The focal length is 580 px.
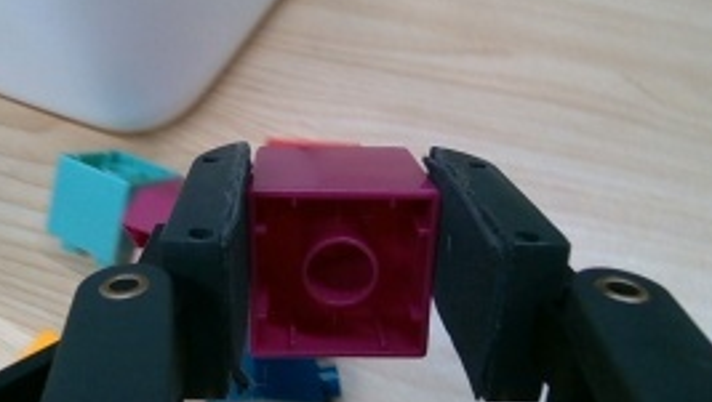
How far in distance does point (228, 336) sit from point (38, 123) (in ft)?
0.68

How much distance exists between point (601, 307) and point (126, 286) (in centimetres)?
5.8

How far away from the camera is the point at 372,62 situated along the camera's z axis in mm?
248

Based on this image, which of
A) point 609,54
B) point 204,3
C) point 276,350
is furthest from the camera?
point 609,54

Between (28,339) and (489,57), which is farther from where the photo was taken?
(489,57)

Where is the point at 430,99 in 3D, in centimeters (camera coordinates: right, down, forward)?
(2.9, -4.1, 23.6)

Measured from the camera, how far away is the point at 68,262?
201mm

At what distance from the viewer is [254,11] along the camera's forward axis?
0.24m

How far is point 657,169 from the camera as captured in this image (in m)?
0.21

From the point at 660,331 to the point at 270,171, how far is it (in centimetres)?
6.4

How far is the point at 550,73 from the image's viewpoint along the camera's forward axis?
0.24 meters

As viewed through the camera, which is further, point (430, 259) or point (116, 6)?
point (116, 6)

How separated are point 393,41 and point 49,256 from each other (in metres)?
0.17

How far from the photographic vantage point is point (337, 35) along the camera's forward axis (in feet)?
0.85

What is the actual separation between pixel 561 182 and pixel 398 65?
0.08 m

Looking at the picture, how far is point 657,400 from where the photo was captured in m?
0.06

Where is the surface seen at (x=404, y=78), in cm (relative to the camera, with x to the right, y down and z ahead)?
(1.9, -5.1, 24.2)

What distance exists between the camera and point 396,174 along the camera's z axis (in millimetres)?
104

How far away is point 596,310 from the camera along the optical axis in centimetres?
7.2

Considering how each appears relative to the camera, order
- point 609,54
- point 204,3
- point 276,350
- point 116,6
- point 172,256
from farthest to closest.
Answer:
point 609,54, point 204,3, point 116,6, point 276,350, point 172,256

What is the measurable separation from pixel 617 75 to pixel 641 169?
4.5 cm

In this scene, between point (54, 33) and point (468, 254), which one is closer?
point (468, 254)

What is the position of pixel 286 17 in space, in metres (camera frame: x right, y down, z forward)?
(-0.033, -0.086, 0.266)
